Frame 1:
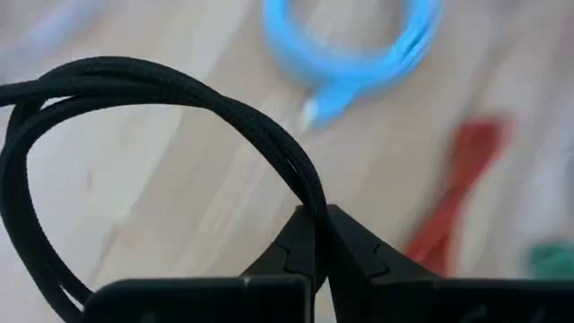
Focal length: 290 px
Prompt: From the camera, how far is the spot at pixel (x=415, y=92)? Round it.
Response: 23 cm.

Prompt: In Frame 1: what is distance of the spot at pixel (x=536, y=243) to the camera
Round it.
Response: 21 cm or so.

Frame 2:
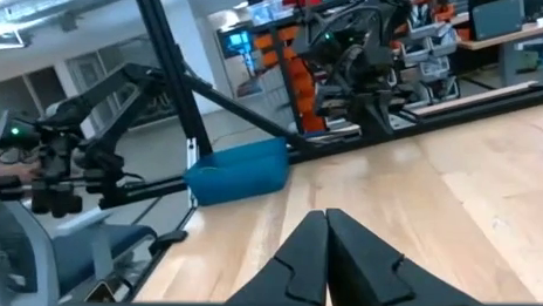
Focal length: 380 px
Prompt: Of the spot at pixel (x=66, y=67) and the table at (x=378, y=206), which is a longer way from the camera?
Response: The spot at pixel (x=66, y=67).

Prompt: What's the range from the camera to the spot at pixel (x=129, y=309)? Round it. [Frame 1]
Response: It's 4 cm away.

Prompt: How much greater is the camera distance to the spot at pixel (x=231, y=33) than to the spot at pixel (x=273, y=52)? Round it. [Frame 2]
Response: It's 204 cm deeper.

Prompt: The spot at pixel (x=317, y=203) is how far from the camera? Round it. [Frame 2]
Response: Estimated at 58 cm.

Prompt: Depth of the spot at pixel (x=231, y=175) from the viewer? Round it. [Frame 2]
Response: About 65 cm.

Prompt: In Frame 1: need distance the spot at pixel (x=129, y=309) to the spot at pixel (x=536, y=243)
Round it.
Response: It comes to 27 cm.

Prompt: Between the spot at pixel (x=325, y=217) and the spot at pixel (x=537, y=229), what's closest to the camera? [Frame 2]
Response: The spot at pixel (x=325, y=217) is closest.

